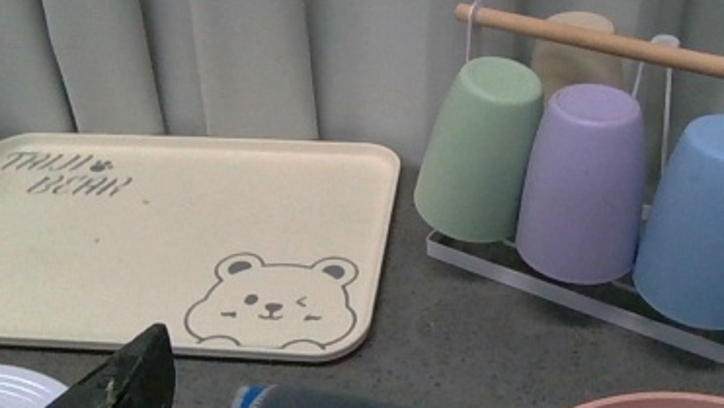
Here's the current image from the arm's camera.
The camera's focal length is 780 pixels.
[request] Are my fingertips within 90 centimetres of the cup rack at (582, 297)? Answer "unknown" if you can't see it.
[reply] Yep
